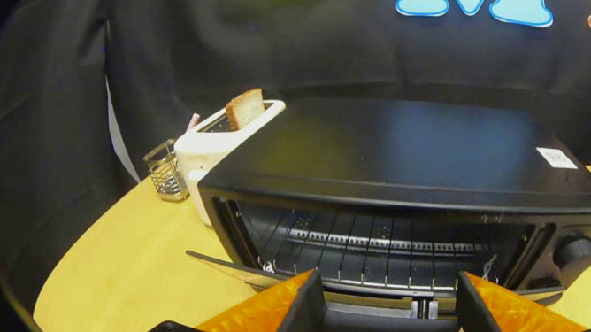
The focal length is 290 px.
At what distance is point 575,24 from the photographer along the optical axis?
1.042 ft

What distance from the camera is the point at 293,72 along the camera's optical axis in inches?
24.06

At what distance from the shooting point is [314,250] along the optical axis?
0.325 m

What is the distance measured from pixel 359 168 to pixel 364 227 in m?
0.157

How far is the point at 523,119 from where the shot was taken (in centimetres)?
25.1

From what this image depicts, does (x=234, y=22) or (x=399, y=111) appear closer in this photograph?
(x=399, y=111)

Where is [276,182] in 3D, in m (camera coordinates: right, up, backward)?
(-0.013, -0.013, -0.195)

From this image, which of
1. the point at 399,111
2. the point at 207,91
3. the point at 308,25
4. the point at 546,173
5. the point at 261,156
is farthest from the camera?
the point at 207,91

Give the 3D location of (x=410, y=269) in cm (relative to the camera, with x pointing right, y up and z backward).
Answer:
(11.6, -13.2, -27.3)

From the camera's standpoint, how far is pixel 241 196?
199mm

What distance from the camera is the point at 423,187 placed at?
6.42 inches

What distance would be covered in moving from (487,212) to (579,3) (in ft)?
2.269

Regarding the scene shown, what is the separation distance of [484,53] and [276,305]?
621 mm

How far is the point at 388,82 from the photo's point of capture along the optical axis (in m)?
0.558

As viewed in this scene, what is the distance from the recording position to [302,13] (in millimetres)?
541

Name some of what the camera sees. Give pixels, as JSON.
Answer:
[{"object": "wire rack", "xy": [380, 250]}, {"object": "round wooden bench", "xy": [115, 254]}]

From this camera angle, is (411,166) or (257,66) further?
(257,66)

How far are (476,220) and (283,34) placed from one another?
589mm
